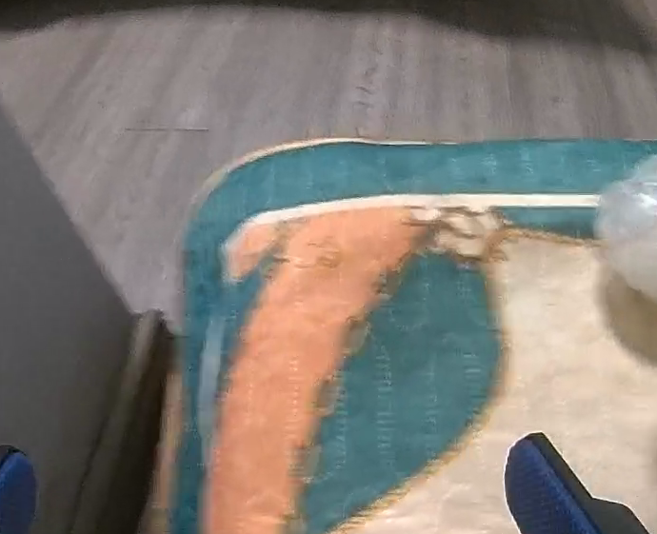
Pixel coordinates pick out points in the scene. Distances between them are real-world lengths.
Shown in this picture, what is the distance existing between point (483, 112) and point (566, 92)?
0.420 feet

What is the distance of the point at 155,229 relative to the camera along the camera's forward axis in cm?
60.7

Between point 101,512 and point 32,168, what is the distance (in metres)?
0.245

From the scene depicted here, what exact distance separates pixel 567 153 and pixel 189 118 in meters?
0.526

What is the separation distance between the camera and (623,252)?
0.234 metres

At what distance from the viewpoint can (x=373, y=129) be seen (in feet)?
2.191

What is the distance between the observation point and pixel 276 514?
208 millimetres

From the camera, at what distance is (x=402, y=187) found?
284 mm

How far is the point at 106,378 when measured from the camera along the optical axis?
1.290ft

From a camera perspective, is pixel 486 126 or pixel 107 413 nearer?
pixel 107 413

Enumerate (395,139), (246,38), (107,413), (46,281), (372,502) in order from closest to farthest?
(372,502) → (46,281) → (107,413) → (395,139) → (246,38)

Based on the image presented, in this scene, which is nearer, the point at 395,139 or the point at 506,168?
the point at 506,168

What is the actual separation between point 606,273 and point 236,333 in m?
0.177

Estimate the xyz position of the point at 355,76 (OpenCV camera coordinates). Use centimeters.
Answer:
(3.8, -24.5, 72.8)

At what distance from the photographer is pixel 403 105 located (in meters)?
0.691

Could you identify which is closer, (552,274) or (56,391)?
(552,274)

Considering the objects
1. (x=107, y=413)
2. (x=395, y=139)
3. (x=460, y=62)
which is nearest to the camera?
(x=107, y=413)

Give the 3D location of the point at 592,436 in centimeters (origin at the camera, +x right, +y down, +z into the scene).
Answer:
(11.2, 7.0, 22.1)

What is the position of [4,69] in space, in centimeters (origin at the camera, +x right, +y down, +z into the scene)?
(-53.3, -33.6, 83.1)

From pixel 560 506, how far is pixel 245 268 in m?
0.208

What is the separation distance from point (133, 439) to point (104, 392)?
0.045 metres

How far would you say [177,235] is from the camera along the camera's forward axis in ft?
1.965

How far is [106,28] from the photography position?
0.859 meters
